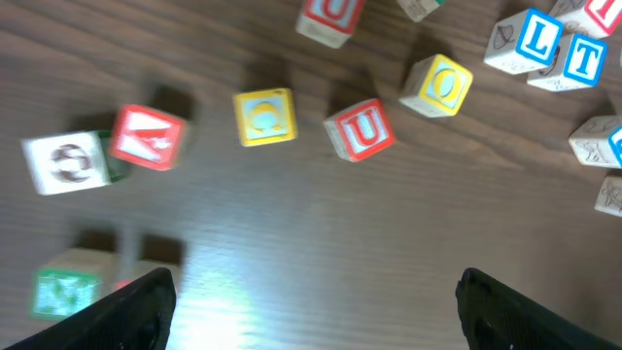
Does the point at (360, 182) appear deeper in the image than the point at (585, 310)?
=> No.
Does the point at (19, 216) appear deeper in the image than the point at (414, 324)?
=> No.
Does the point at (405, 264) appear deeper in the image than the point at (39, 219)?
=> Yes.
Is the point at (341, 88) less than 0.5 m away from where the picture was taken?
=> Yes.
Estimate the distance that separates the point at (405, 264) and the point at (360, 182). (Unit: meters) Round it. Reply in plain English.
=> The point at (405, 264) and the point at (360, 182) sit about 0.08 m from each other.
